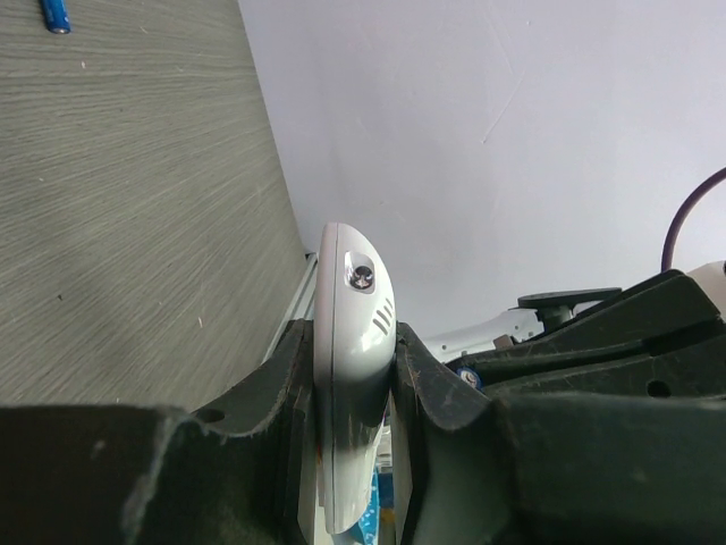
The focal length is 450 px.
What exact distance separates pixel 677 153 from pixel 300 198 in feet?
1.88

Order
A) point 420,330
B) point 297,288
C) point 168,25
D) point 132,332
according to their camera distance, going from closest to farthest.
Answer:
point 132,332 → point 168,25 → point 297,288 → point 420,330

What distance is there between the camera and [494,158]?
67.4 cm

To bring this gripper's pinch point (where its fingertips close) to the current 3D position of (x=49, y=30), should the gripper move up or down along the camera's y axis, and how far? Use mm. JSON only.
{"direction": "up", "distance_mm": 155}

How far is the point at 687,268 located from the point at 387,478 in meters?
0.60

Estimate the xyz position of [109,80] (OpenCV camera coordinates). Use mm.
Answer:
(-169, -129, 292)

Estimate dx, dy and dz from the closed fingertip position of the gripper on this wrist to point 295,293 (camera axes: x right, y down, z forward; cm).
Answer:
(-9.3, 0.8, 47.8)

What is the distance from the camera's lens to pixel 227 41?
523mm

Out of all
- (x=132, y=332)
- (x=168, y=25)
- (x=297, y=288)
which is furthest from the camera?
(x=297, y=288)

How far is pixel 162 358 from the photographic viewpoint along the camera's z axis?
0.30 meters

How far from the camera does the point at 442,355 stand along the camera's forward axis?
48.0 cm

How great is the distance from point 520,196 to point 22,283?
25.53 inches

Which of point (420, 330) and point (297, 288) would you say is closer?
point (297, 288)

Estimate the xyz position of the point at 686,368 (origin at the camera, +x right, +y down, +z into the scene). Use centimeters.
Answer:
(12.5, 3.6, 17.0)

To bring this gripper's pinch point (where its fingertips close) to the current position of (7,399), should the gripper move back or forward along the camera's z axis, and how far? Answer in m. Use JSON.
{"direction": "forward", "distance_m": 0.041}

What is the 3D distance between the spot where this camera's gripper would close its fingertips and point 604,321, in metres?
0.11

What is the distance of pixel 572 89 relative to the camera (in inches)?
24.79

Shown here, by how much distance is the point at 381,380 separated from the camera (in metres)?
0.10

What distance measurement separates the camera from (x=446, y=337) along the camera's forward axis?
515 millimetres

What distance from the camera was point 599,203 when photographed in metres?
0.69

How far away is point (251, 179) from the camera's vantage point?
1.723 ft

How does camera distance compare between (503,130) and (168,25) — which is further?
(503,130)

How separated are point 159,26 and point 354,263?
37.5 centimetres

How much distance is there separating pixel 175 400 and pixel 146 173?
0.535 feet

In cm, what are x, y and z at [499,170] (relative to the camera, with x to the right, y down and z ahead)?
(20.8, -15.9, 68.1)

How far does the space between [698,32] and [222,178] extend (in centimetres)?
64.6
